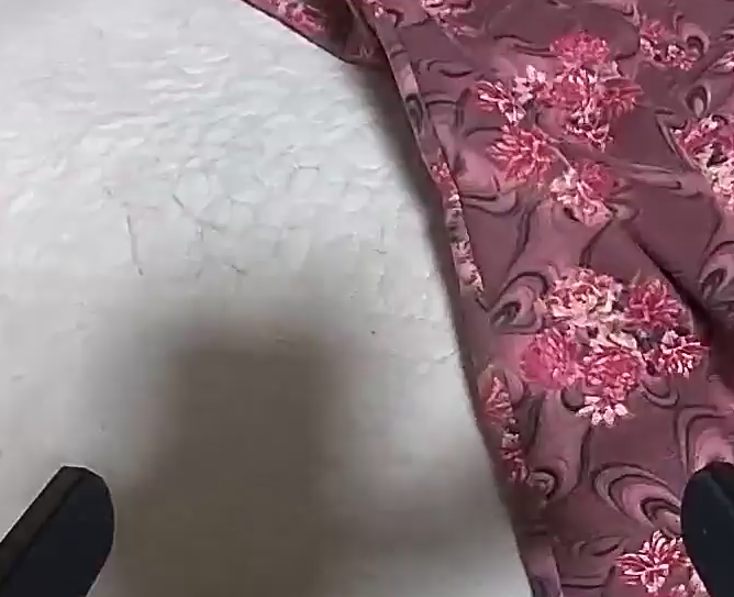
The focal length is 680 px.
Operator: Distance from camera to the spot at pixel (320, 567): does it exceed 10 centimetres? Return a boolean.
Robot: True
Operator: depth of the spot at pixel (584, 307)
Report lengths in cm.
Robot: 21
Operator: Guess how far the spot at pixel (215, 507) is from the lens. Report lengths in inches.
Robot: 9
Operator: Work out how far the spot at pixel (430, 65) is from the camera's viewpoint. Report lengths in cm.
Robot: 22
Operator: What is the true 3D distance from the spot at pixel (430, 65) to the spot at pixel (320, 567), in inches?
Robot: 7
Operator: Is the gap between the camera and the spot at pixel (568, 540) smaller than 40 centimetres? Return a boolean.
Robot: True
